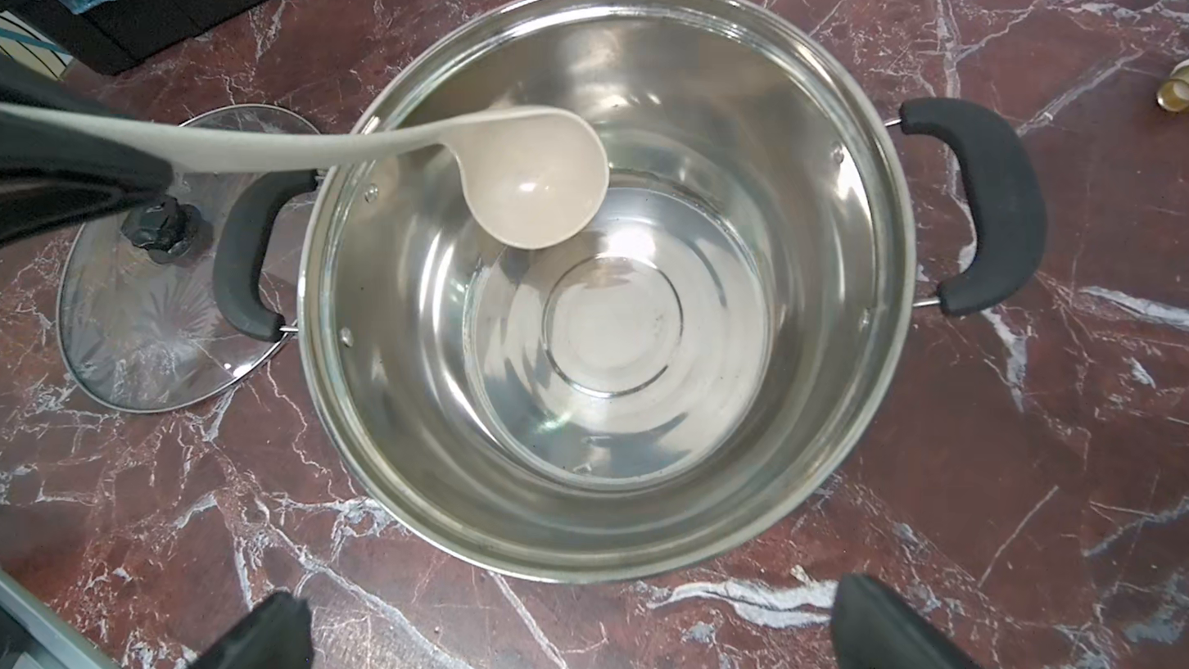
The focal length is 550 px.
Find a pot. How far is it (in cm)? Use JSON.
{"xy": [589, 404], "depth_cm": 32.7}
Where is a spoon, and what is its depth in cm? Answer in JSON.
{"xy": [528, 151], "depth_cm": 30.8}
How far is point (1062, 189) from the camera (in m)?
0.32
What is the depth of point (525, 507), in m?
0.25
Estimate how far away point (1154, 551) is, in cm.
25.1
